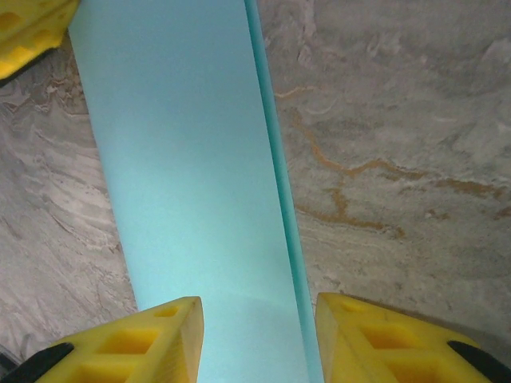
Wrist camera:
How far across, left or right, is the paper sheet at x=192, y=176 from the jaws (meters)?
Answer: I'd say 0.025 m left.
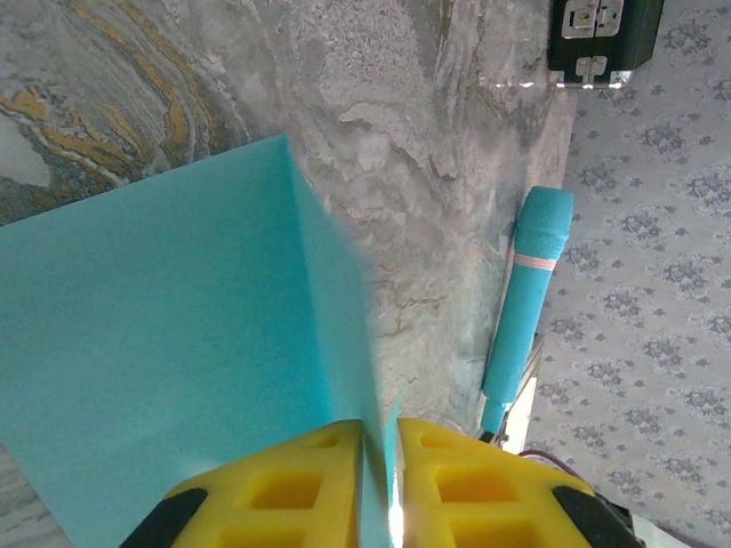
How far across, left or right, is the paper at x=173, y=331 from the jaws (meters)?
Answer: I'd say 0.054 m left.
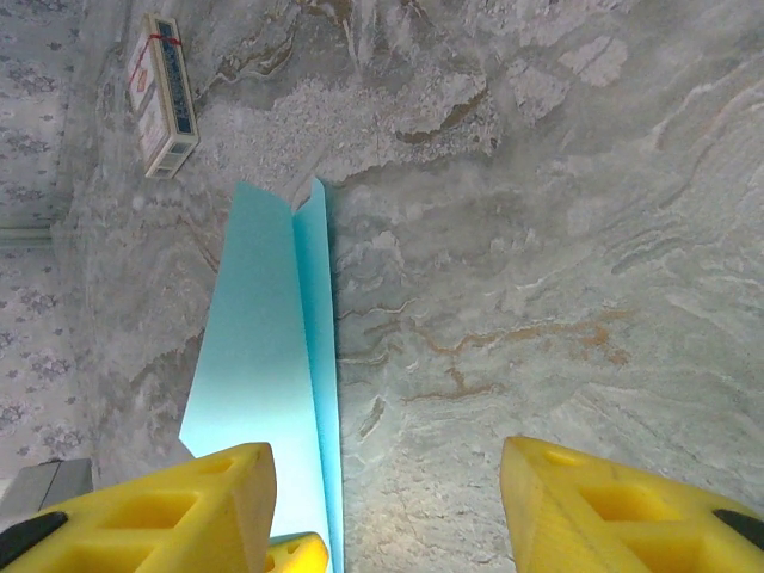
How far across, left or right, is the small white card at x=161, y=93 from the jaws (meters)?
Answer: I'd say 0.141 m left.
